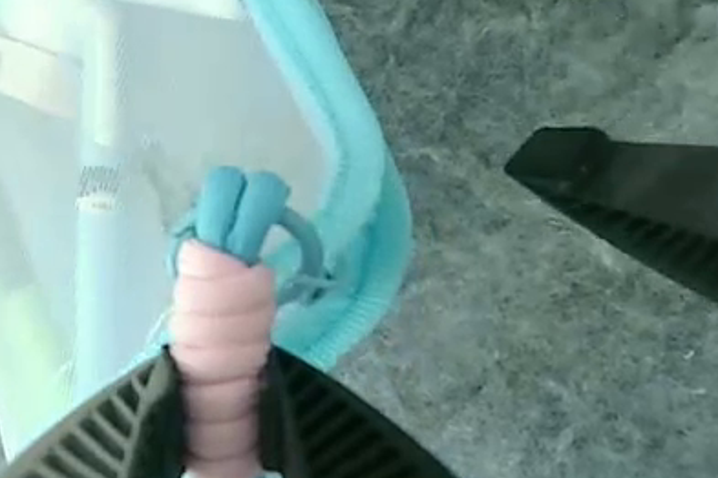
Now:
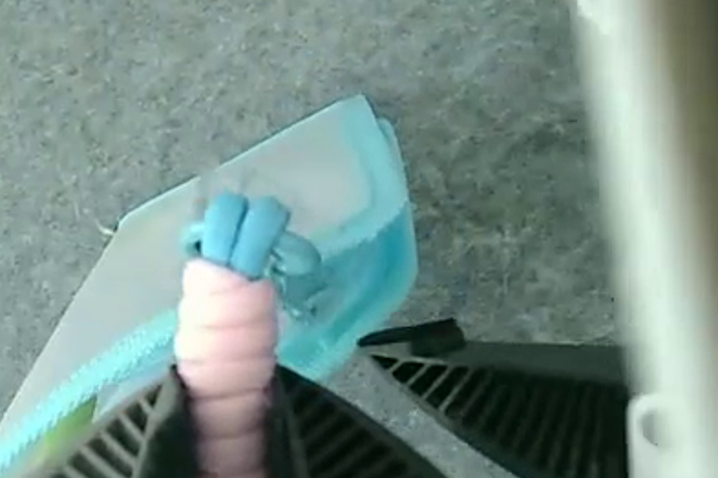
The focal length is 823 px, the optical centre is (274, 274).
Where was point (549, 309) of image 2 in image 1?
[581, 114]
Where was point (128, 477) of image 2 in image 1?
on the gripper
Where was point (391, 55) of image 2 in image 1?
out of view
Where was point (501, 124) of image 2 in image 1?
out of view
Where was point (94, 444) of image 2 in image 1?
on the gripper
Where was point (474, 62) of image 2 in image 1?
out of view
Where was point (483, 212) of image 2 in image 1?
out of view
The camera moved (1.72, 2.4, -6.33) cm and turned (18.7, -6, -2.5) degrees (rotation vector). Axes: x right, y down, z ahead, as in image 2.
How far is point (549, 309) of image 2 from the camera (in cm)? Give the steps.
In image 1: (581, 114)
Lens distortion: small
With the camera's turn undone = (581, 114) rotated by (-18.7, 6, 2.5) degrees = (683, 400)
Parallax in x = 683 - 549 = 134 px
Pixels from centre = 683 - 274 = 409 px
Depth = (focal length * move right - pixels from centre * move ahead) / parallax = (823 * 1.72 - 409 * (-6.33)) / 134 = (1415.56 - (-2588.97)) / 134 = 4004.53 / 134 = 29.9 cm
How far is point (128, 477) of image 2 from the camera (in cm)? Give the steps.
In image 1: it moves with the camera, so can't triangulate
Depth ≈ 10.4 cm
